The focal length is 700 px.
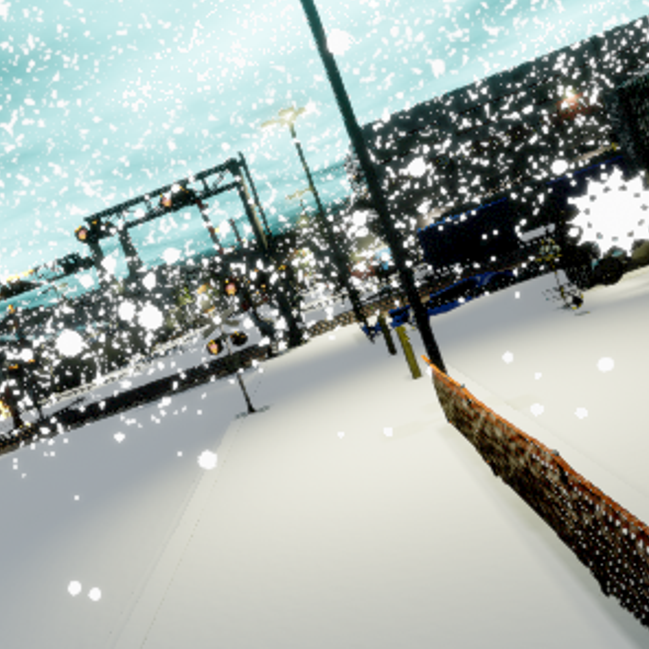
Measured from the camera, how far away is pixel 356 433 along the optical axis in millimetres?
12660

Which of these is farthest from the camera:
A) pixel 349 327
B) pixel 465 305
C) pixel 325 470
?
pixel 349 327

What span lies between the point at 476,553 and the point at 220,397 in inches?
765

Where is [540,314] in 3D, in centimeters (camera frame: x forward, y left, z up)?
(1929, -544, 28)

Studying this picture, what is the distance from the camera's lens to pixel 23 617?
960cm

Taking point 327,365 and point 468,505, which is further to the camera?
point 327,365

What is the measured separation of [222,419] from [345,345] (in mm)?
6810

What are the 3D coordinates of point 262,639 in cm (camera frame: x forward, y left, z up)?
(635, 61, -283)

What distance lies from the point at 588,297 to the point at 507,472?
1300 centimetres

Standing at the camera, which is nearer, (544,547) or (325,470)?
(544,547)

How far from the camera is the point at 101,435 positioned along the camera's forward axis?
26.5 meters

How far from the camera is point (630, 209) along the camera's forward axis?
3.04 feet

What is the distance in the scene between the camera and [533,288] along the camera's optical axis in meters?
24.8

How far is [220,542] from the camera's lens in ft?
30.3

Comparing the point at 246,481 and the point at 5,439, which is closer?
the point at 246,481

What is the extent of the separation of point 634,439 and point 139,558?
7.02 meters

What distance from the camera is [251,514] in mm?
10019

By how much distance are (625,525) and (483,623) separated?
5.45 feet

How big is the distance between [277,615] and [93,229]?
2648 cm

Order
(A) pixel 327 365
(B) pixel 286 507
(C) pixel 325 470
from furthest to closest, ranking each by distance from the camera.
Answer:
(A) pixel 327 365 > (C) pixel 325 470 > (B) pixel 286 507

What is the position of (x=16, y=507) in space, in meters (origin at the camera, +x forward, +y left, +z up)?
(17.81, 8.29, -4.89)

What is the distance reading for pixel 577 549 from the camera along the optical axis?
18.9 feet

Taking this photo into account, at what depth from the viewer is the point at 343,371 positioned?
20.0m
